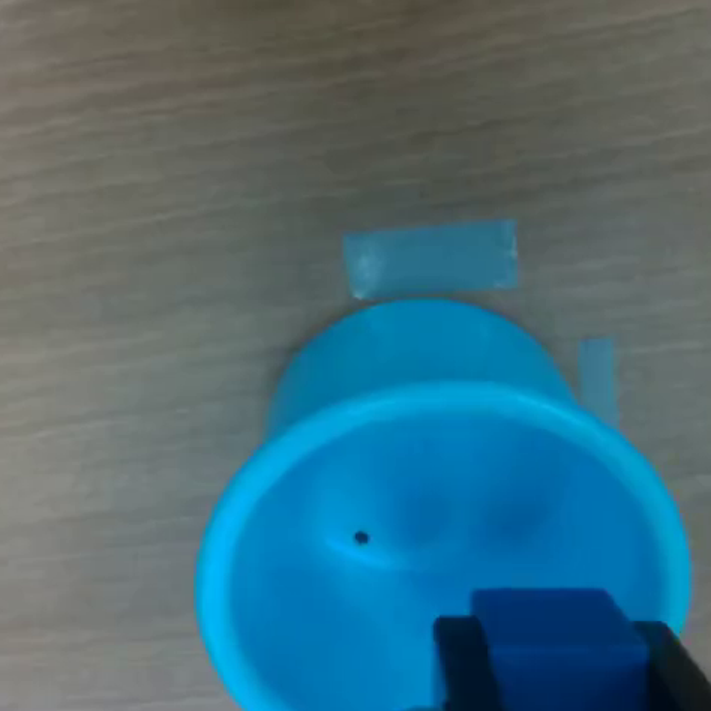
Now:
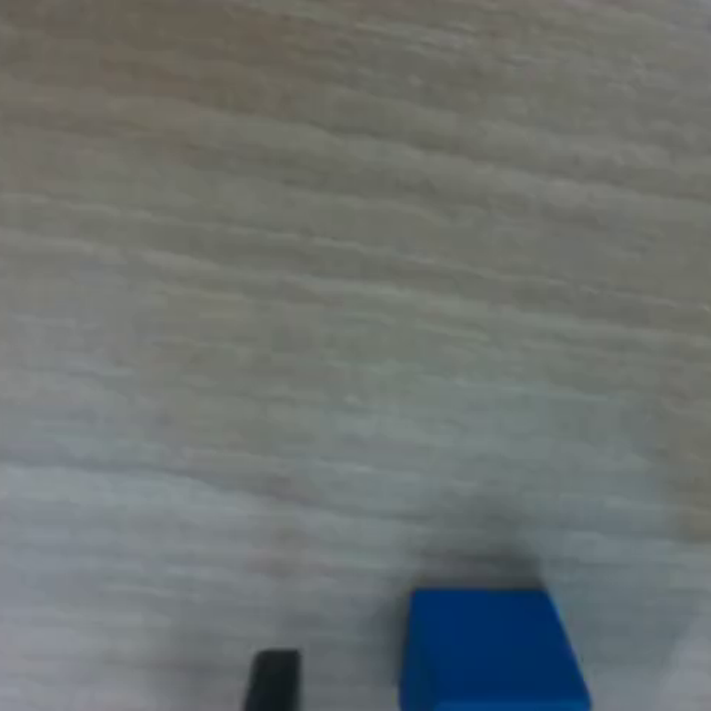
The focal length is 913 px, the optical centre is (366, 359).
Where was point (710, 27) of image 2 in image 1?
out of view
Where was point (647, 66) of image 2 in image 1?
out of view
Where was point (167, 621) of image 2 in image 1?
out of view
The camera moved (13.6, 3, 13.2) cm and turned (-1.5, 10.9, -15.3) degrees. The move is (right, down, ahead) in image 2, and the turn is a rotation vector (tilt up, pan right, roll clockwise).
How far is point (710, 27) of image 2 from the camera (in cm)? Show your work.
Same point in image 1: out of view, so can't triangulate
Depth ~ 12.6 cm
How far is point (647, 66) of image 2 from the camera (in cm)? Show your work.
Same point in image 1: out of view, so can't triangulate
Depth ~ 12.8 cm
